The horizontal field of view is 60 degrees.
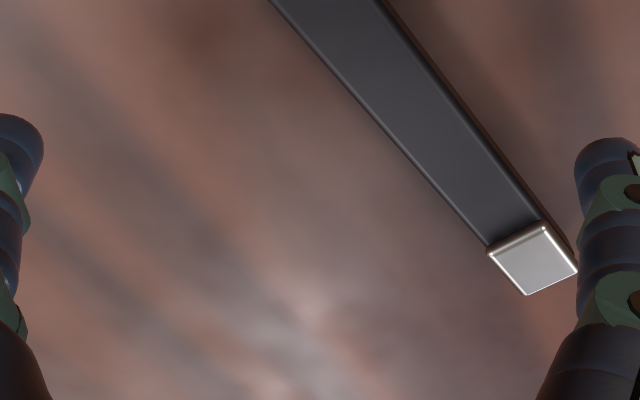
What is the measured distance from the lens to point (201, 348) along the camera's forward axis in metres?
0.177

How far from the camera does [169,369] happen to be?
18.5 centimetres

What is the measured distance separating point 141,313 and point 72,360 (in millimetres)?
38

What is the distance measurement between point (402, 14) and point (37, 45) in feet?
0.251

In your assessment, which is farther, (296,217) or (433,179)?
(296,217)

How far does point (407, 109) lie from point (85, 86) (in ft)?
0.232

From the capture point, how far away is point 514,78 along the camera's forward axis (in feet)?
0.383

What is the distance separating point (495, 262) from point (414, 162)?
34 mm

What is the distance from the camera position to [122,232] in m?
0.148

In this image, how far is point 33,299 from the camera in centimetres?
16.5

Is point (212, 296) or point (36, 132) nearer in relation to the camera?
point (36, 132)

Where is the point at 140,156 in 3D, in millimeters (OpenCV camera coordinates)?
(-43, -10, 132)

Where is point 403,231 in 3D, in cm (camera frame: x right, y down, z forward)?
(2.2, 0.8, 14.4)

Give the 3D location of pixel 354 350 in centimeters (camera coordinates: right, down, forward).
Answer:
(1.1, 4.8, 17.5)

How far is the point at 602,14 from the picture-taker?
0.355 ft

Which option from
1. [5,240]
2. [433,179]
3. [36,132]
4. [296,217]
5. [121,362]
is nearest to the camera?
[5,240]

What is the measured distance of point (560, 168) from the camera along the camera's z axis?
13.0cm

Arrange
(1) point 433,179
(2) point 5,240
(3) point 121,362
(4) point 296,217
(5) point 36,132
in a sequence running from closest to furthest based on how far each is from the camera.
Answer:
(2) point 5,240 → (5) point 36,132 → (1) point 433,179 → (4) point 296,217 → (3) point 121,362

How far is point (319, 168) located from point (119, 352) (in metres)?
0.099

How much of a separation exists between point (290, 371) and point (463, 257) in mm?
73

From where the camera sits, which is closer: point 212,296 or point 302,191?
point 302,191

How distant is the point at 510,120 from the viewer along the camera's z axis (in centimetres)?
12.3

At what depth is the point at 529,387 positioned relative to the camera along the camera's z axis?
0.185m
